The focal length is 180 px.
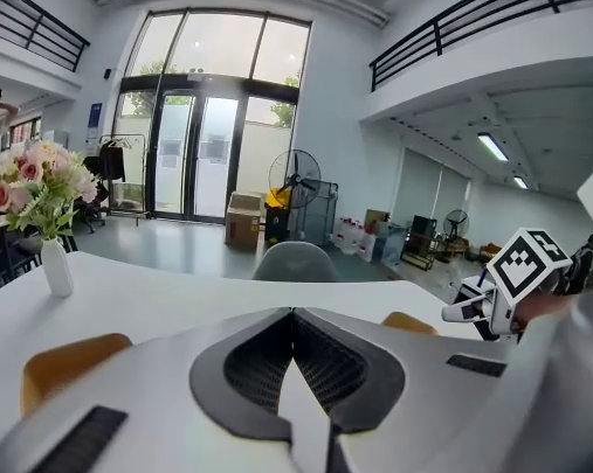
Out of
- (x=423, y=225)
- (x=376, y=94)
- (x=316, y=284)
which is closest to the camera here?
(x=316, y=284)

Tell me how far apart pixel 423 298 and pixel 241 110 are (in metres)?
3.510

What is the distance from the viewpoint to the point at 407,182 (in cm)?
349.6

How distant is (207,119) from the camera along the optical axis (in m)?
2.524

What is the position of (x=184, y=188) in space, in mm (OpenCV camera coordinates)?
(-2045, -843, 2806)

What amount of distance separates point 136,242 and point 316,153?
3132 mm

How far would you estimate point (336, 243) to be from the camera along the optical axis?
3.100m

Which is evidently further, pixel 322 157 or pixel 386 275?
pixel 322 157

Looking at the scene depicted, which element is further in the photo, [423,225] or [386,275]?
[423,225]

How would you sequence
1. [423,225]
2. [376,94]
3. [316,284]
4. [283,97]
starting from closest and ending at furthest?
[316,284], [376,94], [283,97], [423,225]

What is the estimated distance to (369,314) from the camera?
0.408m

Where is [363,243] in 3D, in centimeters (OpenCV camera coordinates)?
(112.0, 12.9, 287.1)

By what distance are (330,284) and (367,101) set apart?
11.279 ft

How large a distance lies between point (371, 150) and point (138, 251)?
4123 millimetres

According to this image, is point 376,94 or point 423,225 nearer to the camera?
point 376,94

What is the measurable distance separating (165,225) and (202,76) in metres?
2.743

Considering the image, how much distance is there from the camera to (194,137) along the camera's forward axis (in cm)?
255.4

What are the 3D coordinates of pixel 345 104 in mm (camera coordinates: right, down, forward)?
(915, -2412, 2659)

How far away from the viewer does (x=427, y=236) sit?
3600 mm

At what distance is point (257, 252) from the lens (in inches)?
98.24

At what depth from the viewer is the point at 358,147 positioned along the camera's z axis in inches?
117.09

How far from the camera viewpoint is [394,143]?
3089 mm

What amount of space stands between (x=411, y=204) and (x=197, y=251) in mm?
4409
